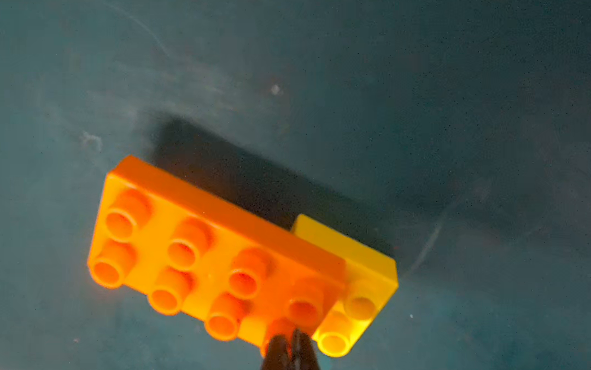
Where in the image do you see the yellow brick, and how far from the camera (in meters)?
(360, 282), 0.101 meters

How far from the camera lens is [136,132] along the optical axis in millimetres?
102

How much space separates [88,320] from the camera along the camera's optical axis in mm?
140

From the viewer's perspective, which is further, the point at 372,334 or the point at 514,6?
the point at 372,334

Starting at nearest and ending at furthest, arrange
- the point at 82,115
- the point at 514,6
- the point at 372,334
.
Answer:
the point at 514,6 → the point at 82,115 → the point at 372,334

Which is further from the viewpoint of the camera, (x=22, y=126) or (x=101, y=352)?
(x=101, y=352)

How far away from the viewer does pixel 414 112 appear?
92 millimetres

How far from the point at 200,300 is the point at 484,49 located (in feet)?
0.297

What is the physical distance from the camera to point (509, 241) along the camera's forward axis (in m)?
0.107

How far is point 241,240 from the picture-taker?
90mm

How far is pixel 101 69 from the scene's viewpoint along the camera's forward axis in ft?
0.308

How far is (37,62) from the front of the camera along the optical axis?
0.311ft

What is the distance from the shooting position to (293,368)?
0.091 meters

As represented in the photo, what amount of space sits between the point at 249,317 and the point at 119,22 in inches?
3.07

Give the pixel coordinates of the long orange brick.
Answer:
(202, 259)

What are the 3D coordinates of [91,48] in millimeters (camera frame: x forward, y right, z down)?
(92, -54, -34)

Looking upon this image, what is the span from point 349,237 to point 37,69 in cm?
9.7

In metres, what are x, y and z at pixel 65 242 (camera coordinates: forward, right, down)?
(0.124, -0.079, 0.018)

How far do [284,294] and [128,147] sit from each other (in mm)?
59
